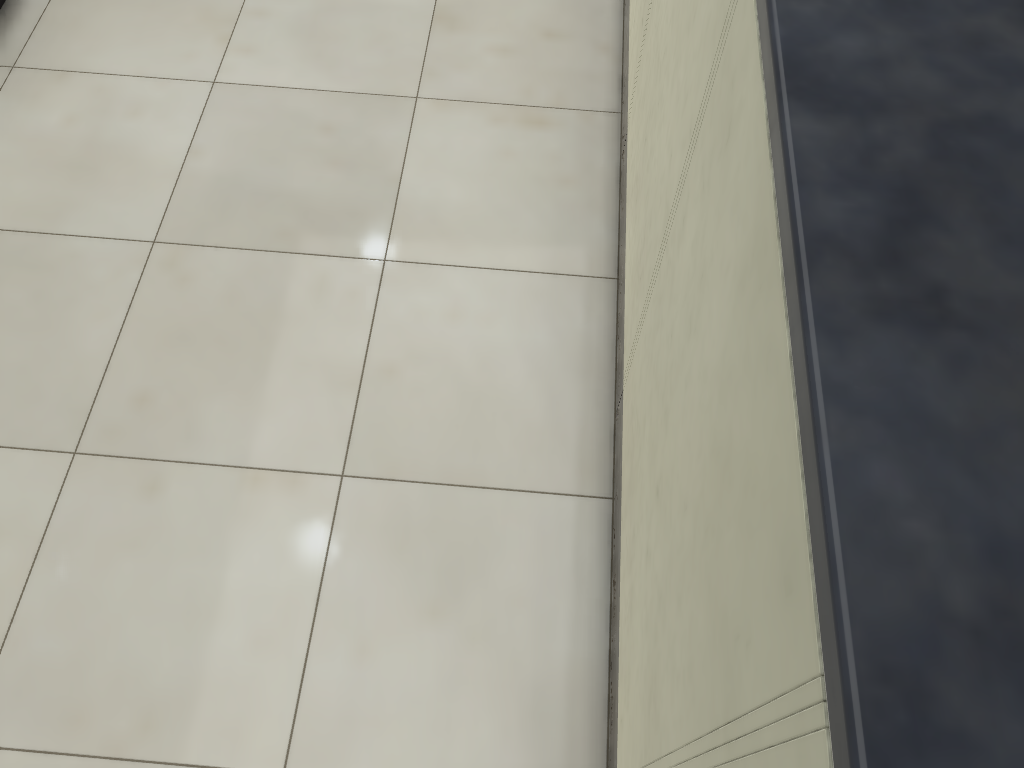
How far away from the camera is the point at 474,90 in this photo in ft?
5.98

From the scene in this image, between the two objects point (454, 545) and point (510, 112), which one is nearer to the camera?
point (454, 545)

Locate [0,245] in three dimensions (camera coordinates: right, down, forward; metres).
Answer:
(-0.982, -0.266, 1.582)

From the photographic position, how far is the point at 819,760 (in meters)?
0.40

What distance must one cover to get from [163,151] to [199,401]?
2.015 feet

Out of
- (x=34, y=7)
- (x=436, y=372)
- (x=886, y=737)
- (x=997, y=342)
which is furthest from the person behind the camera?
(x=34, y=7)

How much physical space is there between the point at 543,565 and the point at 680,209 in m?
0.62

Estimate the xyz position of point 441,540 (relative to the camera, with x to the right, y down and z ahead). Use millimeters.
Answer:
(-113, 250, 1315)

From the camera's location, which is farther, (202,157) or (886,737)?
(202,157)

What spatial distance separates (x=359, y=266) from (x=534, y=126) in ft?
1.68

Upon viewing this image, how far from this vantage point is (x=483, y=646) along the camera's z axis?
4.055 ft

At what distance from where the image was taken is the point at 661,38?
122.4 cm

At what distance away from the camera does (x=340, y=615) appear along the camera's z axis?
125.3 cm

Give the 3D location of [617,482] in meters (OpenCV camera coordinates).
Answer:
(0.171, 0.160, 1.335)

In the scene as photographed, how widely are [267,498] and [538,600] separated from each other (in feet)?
1.54

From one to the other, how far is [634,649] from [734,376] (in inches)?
19.73

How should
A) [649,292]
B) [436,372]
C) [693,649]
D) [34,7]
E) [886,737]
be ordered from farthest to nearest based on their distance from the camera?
[34,7] → [436,372] → [649,292] → [693,649] → [886,737]

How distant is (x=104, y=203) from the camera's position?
5.377 ft

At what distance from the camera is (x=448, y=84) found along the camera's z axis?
72.02 inches

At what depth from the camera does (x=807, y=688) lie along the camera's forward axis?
0.42 m

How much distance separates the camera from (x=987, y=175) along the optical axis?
1.753 feet

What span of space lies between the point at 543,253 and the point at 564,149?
0.28 m

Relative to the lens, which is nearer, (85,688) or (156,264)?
(85,688)
